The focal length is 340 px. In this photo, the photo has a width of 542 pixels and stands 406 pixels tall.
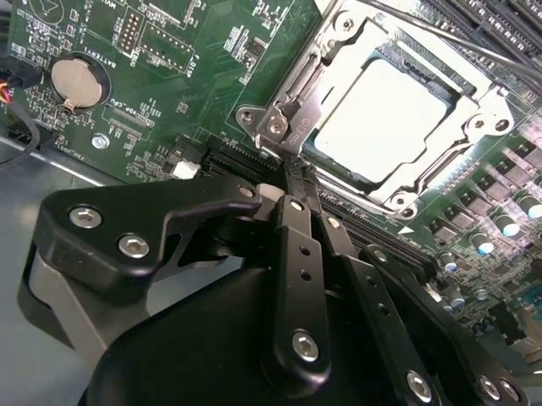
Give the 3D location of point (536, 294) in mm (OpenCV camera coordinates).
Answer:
(159, 55, 197)

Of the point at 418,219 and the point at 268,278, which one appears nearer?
the point at 268,278

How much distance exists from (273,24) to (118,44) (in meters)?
0.061

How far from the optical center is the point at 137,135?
0.501ft

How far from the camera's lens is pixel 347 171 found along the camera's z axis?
0.510 ft

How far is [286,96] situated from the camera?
134 millimetres

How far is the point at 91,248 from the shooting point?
65mm

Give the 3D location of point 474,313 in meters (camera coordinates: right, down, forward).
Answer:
(0.133, 0.072, 0.215)

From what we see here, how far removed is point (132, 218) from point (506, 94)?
0.142 metres

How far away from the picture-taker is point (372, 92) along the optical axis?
129 millimetres

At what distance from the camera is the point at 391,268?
0.113m

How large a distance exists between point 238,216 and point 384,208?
3.56 inches

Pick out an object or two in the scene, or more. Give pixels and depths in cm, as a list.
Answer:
- cpu cover [391, 196]: 15.9 cm

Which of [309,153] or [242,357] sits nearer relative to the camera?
[242,357]

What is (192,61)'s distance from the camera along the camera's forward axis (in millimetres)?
133

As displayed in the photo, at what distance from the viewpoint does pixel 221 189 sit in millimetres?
105

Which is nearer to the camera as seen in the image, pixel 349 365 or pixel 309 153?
pixel 349 365
